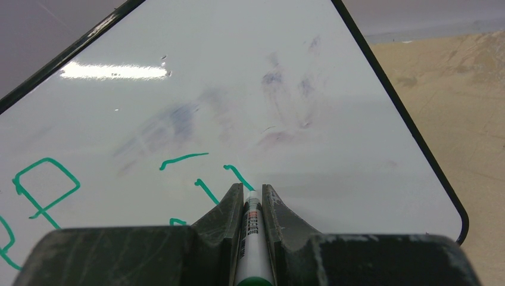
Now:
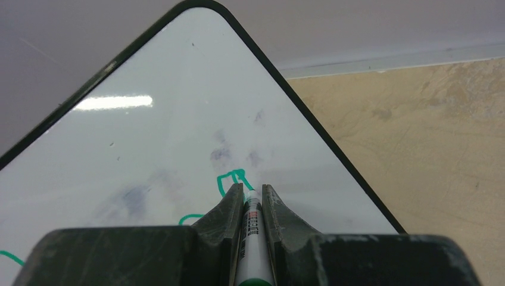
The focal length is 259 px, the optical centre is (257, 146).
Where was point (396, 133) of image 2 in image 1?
[422, 99]
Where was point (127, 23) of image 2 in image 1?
out of view
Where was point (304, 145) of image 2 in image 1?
[353, 75]
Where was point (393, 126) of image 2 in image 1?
[418, 92]
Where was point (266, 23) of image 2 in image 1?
out of view
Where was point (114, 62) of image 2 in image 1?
out of view
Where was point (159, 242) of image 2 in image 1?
on the gripper
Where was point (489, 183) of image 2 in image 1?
out of view
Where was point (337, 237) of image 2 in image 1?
on the gripper
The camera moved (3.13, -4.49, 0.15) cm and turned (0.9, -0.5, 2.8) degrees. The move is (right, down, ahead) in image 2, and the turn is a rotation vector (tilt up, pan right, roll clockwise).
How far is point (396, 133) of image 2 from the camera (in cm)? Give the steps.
In image 1: (422, 99)
Lens distortion: small
Corrected for the turn = (422, 99) rotated by (-0.9, 0.5, -2.8) degrees = (422, 95)
Disparity in y = 95 - 133 = -38 px
Pixels from centre = 95 - 146 = -51 px
Depth = (focal length × move down - pixels from centre × move ahead) / disparity = (259 × (-4.49) - (-51) × 0.15) / (-38) = (-1162.91 - (-7.65)) / (-38) = -1155.26 / (-38) = 30.4 cm
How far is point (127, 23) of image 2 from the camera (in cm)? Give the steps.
In image 1: out of view, so can't triangulate
Depth ≈ 47.1 cm
